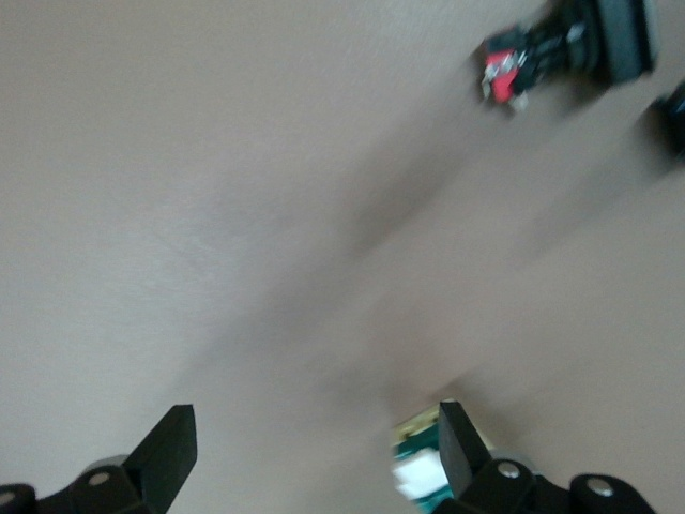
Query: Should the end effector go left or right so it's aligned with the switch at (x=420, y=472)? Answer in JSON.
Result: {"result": "right"}
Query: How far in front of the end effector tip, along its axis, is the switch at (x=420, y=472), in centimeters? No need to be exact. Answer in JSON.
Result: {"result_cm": 7}
